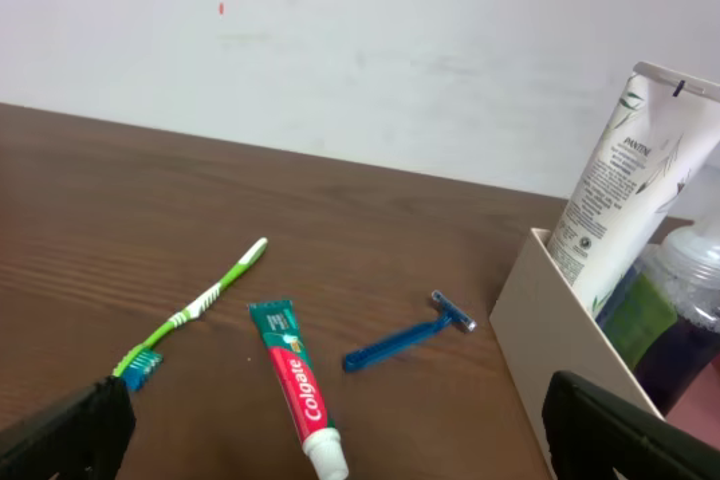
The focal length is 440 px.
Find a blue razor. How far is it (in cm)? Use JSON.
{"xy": [392, 346], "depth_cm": 32.2}
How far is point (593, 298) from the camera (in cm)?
28.0
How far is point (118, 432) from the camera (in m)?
0.090
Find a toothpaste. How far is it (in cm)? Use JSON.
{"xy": [272, 314], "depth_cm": 32.4}
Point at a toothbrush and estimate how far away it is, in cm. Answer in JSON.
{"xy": [141, 361], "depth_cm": 27.7}
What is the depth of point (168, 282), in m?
0.355
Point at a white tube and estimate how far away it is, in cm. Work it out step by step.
Position in the image: (675, 115)
Edges: (594, 149), (671, 205)
Size in the image = √((671 − 594)² + (205 − 149)²) = 95 px
Real size ≈ 5.4 cm
Distance = focal length × real size / size in the image = 440 × 5.4 / 95 = 25.0 cm
